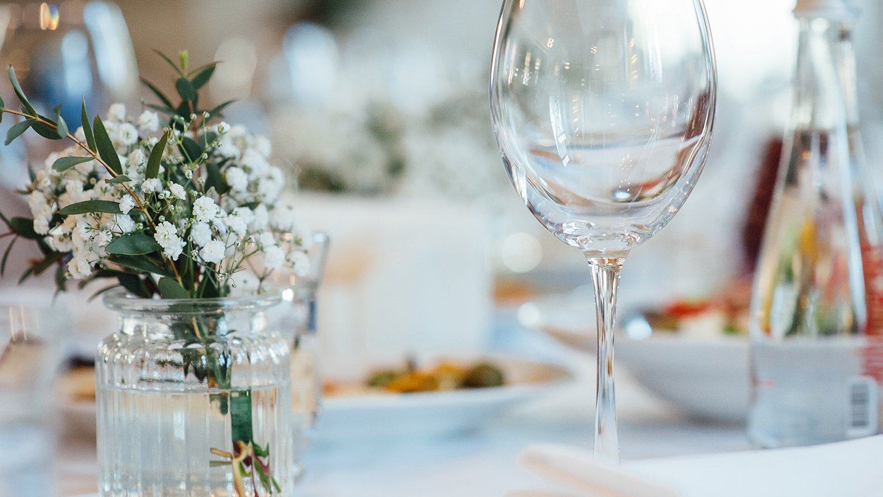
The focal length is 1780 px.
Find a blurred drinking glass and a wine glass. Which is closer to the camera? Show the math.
Blurred drinking glass: at (303, 342), depth ≈ 79.8 cm
Wine glass: at (602, 116), depth ≈ 65.3 cm
Comparison: 65.3 < 79.8
Closer to the camera: wine glass
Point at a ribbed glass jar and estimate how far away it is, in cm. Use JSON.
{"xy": [193, 411], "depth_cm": 69.6}
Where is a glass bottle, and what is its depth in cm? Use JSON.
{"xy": [822, 255], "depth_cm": 80.7}
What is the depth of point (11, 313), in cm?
56.9
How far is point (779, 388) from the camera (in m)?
0.789
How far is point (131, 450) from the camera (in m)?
0.698
